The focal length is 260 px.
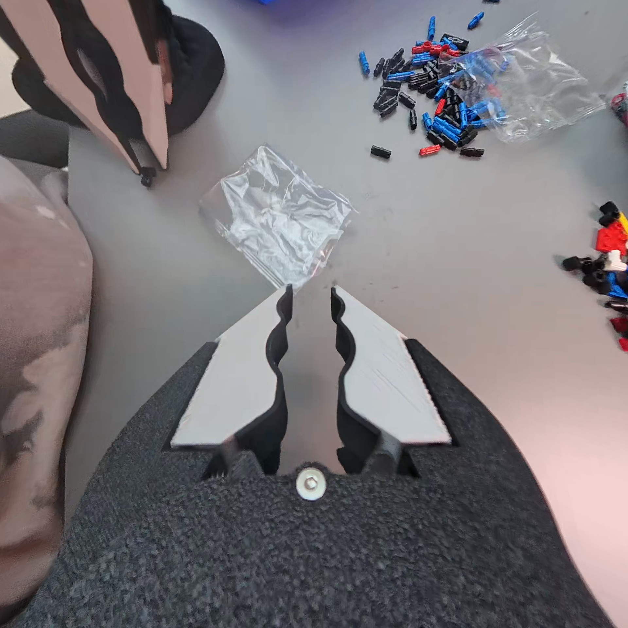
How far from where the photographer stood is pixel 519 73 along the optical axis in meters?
0.219

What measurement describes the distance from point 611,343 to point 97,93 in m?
0.372

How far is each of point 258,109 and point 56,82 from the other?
136 mm

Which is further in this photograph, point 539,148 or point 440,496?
point 539,148

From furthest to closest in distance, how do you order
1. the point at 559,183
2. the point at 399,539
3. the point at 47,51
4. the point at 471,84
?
the point at 471,84, the point at 559,183, the point at 47,51, the point at 399,539

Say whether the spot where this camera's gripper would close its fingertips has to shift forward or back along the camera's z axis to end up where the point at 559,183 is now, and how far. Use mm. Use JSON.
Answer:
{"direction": "forward", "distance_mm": 45}

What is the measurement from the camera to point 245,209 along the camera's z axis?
206 millimetres

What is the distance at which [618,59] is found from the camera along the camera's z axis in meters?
0.224

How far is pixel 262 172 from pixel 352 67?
13.5 centimetres

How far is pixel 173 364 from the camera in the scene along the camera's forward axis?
0.585 feet

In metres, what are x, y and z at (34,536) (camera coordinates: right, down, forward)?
(-0.167, 0.133, 0.157)

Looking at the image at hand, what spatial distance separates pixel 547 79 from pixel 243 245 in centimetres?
28.5

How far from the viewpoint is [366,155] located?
0.700ft

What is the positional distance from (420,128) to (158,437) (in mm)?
270

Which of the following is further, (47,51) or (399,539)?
(47,51)

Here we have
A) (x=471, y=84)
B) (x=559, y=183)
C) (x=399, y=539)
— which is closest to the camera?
(x=399, y=539)

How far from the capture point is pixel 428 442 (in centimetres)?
6.3

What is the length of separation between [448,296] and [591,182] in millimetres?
144

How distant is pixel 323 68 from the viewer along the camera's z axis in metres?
0.240

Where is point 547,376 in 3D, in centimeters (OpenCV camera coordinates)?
(14.4, 3.9, 16.3)

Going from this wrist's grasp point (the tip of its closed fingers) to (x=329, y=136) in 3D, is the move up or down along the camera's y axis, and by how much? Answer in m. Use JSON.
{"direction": "up", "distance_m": 0.134}

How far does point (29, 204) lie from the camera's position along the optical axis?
16.4 centimetres

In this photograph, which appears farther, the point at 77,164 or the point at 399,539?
the point at 77,164

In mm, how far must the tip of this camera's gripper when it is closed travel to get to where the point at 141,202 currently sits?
169

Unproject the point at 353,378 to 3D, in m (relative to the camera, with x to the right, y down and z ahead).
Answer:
(0.012, 0.020, 0.080)

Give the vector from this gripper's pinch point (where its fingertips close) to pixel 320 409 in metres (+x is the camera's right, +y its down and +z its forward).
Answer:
(0.004, 0.074, 0.013)

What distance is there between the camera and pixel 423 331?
6.89 inches
